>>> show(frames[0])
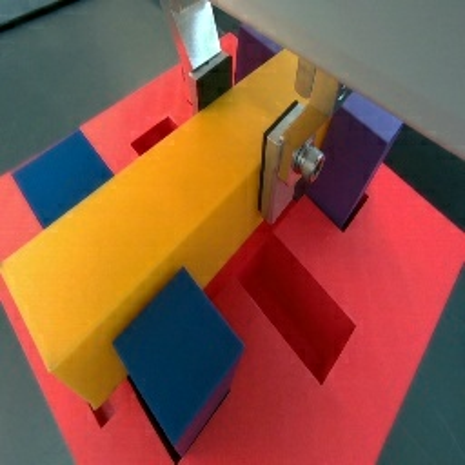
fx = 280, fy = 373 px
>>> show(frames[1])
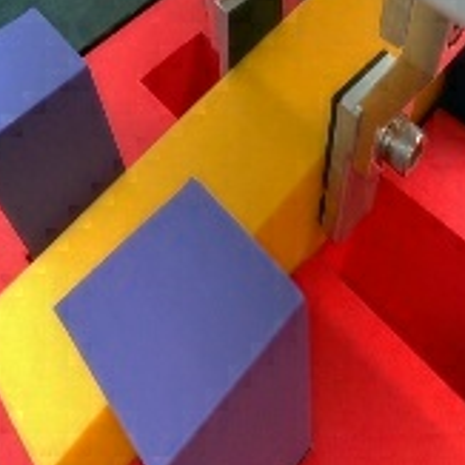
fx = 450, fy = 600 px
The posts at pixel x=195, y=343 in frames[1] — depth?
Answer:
6.9cm, roughly.
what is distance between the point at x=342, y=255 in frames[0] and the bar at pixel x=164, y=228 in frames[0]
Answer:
12.0cm or so.
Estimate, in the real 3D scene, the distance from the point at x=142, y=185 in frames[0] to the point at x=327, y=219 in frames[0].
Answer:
About 12.4cm apart.
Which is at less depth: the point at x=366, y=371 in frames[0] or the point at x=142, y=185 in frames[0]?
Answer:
Closer: the point at x=142, y=185 in frames[0]
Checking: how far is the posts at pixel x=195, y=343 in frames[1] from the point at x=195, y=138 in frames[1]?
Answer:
Estimated: 6.3cm.
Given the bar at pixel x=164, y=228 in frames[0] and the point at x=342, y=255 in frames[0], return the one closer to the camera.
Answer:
Closer: the bar at pixel x=164, y=228 in frames[0]
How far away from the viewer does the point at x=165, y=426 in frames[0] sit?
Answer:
The point at x=165, y=426 in frames[0] sits about 8.1cm away.
